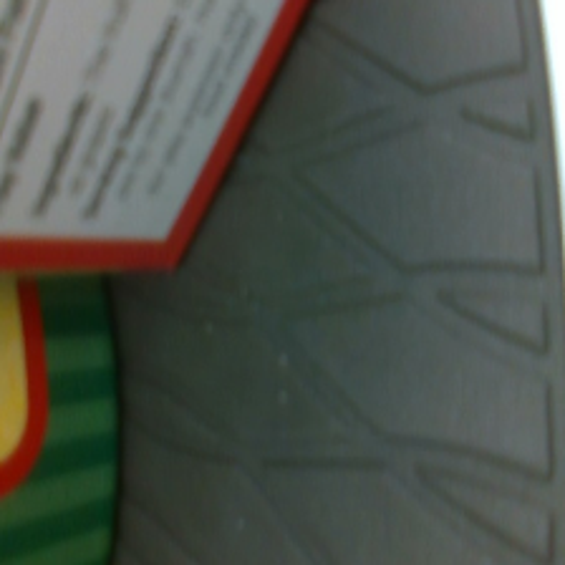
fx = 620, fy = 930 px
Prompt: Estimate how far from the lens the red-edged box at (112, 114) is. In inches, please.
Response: 2.1 inches

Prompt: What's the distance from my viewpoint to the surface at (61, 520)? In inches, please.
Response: 2.8 inches

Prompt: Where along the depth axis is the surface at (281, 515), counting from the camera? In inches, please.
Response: 2.5 inches

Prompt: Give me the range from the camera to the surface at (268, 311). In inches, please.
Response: 2.6 inches

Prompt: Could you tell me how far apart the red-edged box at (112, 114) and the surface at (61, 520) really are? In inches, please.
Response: 1.4 inches

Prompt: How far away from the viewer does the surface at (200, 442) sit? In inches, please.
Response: 2.8 inches

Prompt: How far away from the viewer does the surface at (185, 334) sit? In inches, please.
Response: 2.8 inches

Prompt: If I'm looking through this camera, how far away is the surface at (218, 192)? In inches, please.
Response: 2.7 inches

